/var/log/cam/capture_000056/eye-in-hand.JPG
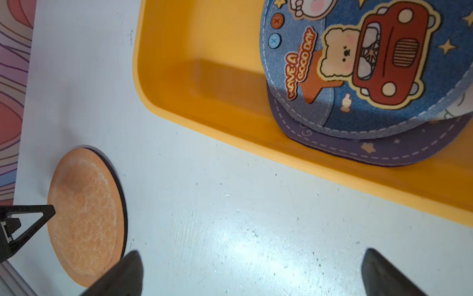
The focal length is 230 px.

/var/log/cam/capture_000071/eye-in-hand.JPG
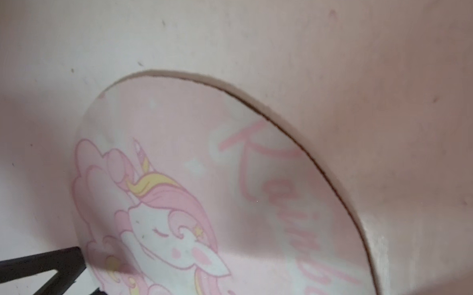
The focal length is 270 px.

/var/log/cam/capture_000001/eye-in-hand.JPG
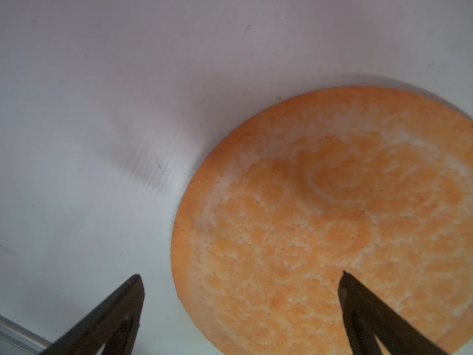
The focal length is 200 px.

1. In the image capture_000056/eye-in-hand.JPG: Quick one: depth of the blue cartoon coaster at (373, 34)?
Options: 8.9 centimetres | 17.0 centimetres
17.0 centimetres
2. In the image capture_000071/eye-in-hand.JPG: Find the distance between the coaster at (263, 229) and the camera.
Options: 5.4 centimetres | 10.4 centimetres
10.4 centimetres
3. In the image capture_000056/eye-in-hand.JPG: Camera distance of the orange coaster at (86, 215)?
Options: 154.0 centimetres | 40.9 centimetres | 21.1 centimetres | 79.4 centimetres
40.9 centimetres
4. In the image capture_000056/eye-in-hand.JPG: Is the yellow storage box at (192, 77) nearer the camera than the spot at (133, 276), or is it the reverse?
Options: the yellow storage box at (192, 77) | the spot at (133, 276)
the spot at (133, 276)
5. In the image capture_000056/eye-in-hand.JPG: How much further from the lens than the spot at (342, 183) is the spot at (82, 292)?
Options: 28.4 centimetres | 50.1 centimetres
28.4 centimetres
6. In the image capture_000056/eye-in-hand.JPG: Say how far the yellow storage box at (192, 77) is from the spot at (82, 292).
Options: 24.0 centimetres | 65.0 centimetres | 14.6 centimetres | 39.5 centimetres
39.5 centimetres
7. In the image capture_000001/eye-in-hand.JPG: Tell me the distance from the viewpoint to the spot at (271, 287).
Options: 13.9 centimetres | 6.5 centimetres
13.9 centimetres
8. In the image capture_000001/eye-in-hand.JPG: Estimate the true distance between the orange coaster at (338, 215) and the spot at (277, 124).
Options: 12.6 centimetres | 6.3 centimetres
6.3 centimetres
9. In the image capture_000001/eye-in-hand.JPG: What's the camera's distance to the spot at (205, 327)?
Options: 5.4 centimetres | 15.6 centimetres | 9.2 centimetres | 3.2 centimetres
15.6 centimetres
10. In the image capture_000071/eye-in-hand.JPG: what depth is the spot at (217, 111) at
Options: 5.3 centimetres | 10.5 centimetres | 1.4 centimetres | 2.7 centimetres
10.5 centimetres
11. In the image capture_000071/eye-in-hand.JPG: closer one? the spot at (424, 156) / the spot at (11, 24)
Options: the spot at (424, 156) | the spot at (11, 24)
the spot at (424, 156)
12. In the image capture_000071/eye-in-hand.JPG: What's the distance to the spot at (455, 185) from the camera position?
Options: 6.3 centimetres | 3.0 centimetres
6.3 centimetres
